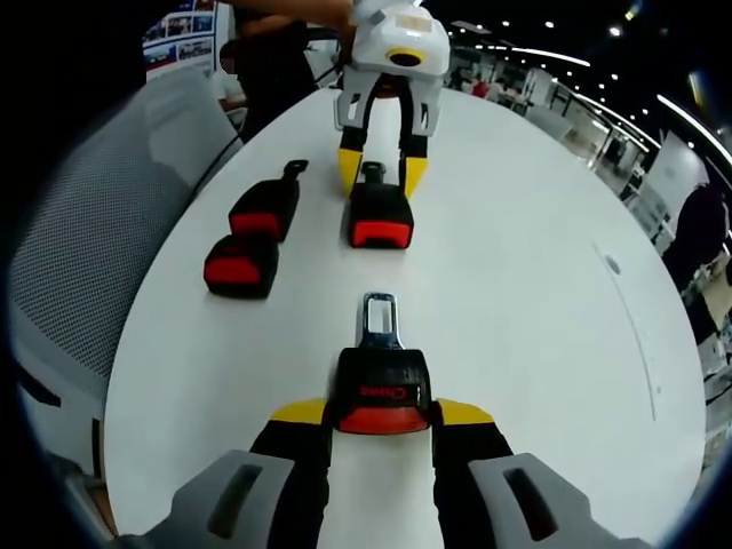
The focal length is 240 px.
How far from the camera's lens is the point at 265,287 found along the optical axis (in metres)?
0.155

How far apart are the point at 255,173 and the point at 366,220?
0.198m

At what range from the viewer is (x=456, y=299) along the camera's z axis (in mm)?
181

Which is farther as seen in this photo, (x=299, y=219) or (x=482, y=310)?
(x=299, y=219)

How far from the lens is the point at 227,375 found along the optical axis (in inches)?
5.05

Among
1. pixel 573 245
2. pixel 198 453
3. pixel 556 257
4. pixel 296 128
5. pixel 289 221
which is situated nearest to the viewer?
pixel 198 453

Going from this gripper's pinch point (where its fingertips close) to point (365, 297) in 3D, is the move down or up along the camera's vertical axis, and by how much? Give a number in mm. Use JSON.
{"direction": "up", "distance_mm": 52}

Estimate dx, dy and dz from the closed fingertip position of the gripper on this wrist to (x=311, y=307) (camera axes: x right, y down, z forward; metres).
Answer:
(-0.047, -0.046, 0.039)

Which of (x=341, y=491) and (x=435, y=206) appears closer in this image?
(x=341, y=491)

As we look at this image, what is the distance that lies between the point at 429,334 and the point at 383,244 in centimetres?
7.9

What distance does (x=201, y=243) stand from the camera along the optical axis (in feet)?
0.623

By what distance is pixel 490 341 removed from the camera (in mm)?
162

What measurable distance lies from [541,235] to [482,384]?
8.80 inches

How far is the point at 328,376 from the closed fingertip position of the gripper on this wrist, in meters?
0.034

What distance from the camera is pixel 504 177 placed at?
0.336 m

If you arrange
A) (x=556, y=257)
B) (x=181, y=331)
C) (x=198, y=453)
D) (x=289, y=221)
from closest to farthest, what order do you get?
(x=198, y=453) → (x=181, y=331) → (x=289, y=221) → (x=556, y=257)

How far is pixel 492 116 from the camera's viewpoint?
28.80 inches

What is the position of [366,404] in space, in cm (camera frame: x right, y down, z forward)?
(-0.3, 5.6, 10.4)

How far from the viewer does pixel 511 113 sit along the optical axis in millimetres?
1002

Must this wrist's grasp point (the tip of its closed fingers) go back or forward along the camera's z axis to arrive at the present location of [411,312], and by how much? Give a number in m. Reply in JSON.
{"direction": "forward", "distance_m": 0.045}

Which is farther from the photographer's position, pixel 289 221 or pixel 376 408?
pixel 289 221

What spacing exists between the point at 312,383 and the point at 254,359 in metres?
0.042

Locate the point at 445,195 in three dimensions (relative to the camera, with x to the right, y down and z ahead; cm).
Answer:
(8.6, -10.8, 26.9)

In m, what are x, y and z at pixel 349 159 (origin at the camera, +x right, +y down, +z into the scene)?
(-0.022, -0.116, 0.203)

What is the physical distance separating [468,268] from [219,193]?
29.0 centimetres

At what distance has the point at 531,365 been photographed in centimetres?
15.2

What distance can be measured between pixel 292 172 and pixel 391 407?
27.2cm
